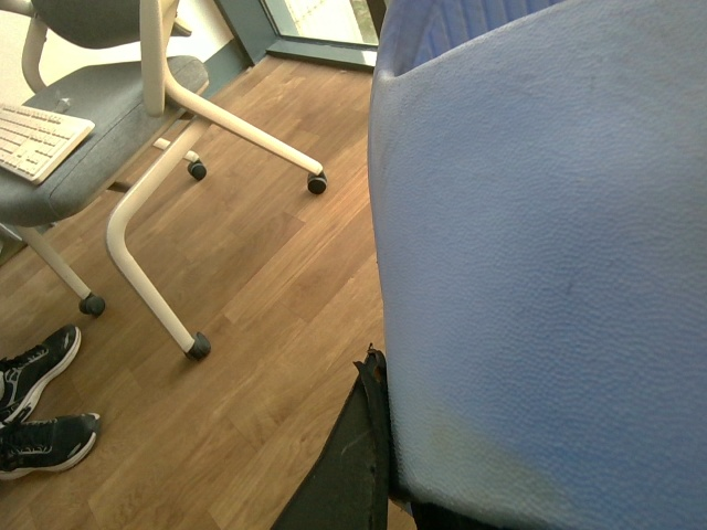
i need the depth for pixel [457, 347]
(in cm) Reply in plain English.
Roughly 6.6 centimetres from the viewpoint.
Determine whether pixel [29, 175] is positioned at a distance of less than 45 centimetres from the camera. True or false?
false
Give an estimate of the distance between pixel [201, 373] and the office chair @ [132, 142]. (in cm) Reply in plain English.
approx 43.5 centimetres
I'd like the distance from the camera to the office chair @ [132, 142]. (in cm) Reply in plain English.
Maybe 65.1 centimetres.
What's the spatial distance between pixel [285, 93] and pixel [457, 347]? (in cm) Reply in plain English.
Roughly 155.0 centimetres in a straight line.
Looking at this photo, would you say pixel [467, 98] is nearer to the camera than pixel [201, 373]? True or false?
true
